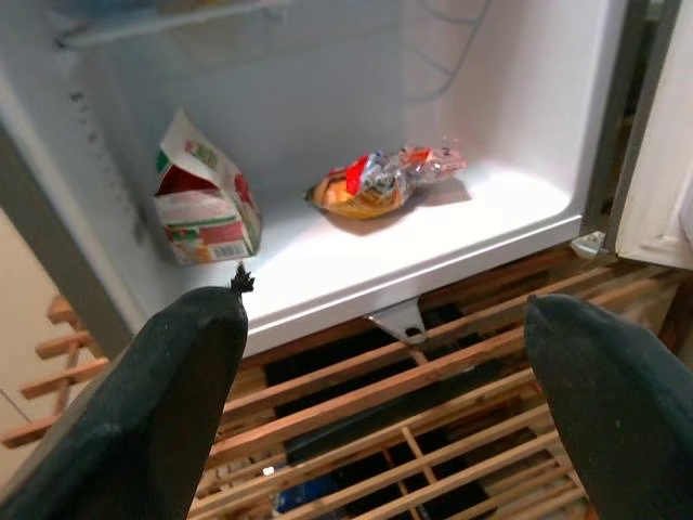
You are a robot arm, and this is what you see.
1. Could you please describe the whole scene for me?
The photo looks into an open, mostly empty white compartment, like the inside of a refrigerator, holding a small carton and a shiny plastic packet. Below it are wooden slats with gaps between them. Two dark gripper fingers reach in from the lower left and right.
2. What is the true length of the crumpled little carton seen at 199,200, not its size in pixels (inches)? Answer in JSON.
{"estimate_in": 5}
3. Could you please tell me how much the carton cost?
Sorry, I can't tell from the photo.
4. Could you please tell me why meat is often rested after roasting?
Resting lets the juices settle back through the meat, so it stays moist when it is carved.
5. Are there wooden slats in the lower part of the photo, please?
Yes, there are.
